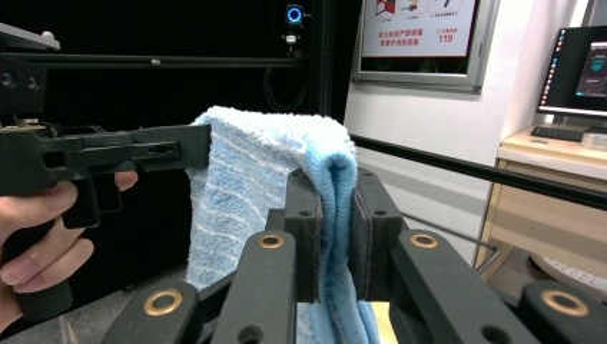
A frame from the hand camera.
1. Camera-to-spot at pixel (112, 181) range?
187 millimetres or so.
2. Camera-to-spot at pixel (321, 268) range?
93 millimetres or so.
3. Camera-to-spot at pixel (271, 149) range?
130 millimetres or so.
